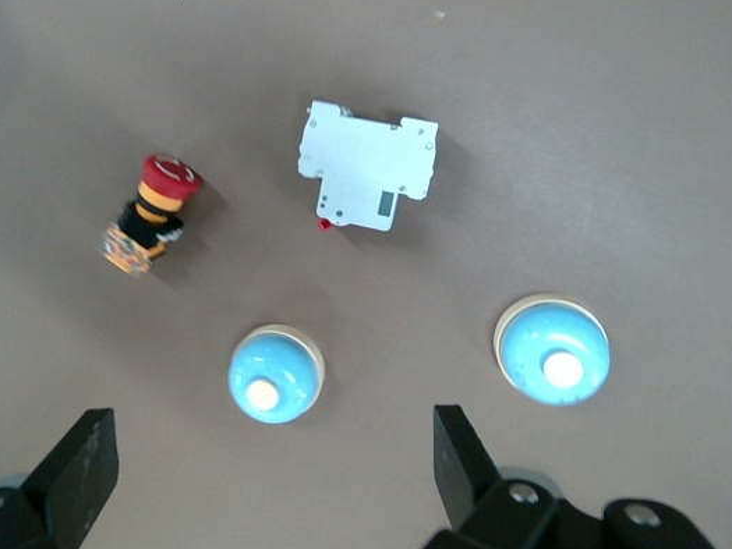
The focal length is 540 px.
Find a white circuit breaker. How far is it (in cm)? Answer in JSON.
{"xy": [366, 165], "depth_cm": 31.1}
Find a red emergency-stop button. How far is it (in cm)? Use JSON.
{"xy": [151, 215], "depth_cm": 35.4}
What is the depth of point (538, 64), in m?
0.315
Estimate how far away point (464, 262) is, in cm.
34.1
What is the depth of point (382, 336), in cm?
35.9
